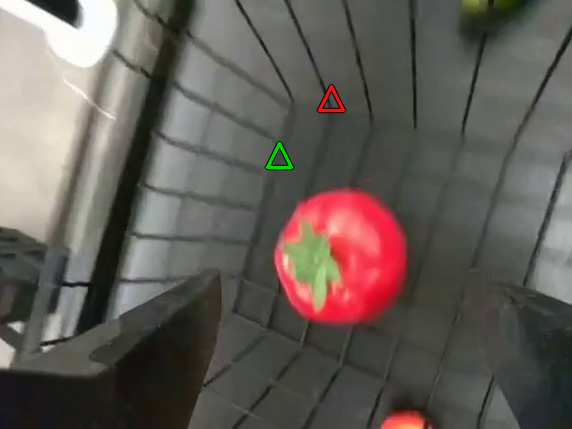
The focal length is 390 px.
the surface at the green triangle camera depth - 26.5 centimeters
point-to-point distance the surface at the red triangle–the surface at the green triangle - 5.1 centimeters
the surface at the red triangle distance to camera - 25.2 centimeters
